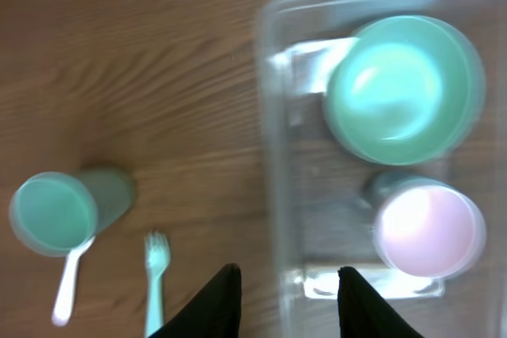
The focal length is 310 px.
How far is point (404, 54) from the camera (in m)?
0.282
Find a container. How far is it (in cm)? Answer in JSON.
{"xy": [461, 306], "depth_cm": 35.1}
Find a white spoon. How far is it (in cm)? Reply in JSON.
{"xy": [64, 300], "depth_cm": 39.0}
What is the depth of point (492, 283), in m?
0.342
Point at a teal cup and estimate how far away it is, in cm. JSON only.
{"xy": [67, 206], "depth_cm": 31.9}
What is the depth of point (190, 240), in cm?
36.2
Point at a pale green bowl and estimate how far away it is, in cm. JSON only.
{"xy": [405, 97], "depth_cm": 29.2}
